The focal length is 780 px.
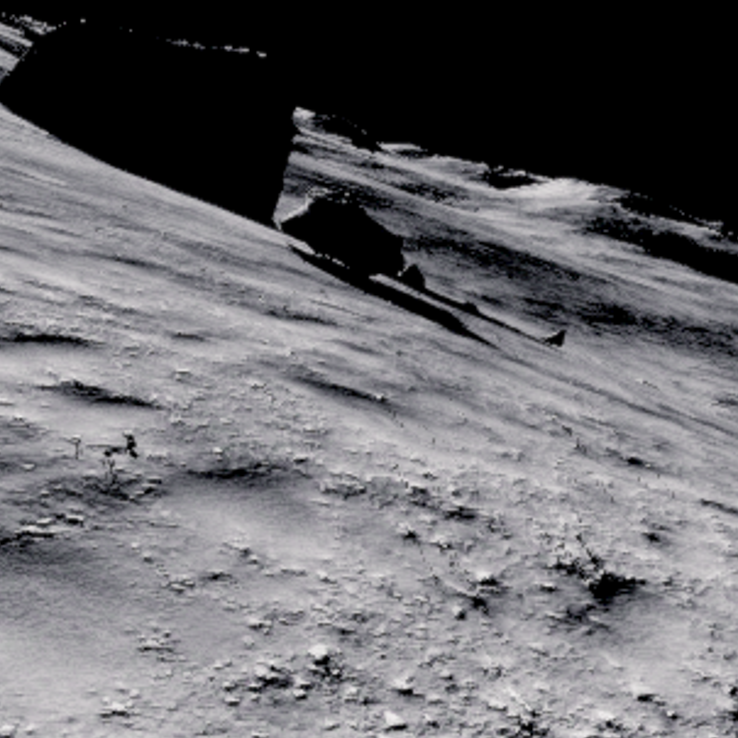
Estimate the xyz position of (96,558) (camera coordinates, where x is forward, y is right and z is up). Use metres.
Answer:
(3.17, -1.11, -0.79)

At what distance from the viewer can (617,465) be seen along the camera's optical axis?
770cm

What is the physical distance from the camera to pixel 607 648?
3.68 meters

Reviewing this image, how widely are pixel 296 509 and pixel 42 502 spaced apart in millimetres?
1273

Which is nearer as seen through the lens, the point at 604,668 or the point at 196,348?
the point at 604,668

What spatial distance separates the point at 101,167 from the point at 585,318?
184 ft

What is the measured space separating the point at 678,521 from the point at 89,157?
20072mm

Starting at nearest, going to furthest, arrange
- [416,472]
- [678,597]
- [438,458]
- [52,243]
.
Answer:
[678,597], [416,472], [438,458], [52,243]

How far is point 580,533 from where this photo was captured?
4.77 metres

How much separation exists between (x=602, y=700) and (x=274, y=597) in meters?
1.48

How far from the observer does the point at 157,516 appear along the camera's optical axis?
3636mm

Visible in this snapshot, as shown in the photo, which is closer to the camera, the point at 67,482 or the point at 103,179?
the point at 67,482

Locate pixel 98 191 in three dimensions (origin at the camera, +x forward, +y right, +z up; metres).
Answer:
(15.12, -5.05, 3.25)

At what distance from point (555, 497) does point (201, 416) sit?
2651 millimetres

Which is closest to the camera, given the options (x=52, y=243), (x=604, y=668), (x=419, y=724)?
(x=419, y=724)

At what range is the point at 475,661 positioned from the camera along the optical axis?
3249 mm

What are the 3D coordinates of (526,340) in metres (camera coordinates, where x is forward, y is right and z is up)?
(16.27, 3.29, 0.51)

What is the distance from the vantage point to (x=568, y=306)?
72.2m

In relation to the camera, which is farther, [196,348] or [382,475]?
[196,348]

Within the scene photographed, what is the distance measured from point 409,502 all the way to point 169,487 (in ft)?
4.82

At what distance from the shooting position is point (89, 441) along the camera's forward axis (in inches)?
165

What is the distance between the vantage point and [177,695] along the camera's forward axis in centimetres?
253

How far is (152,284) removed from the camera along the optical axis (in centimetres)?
858
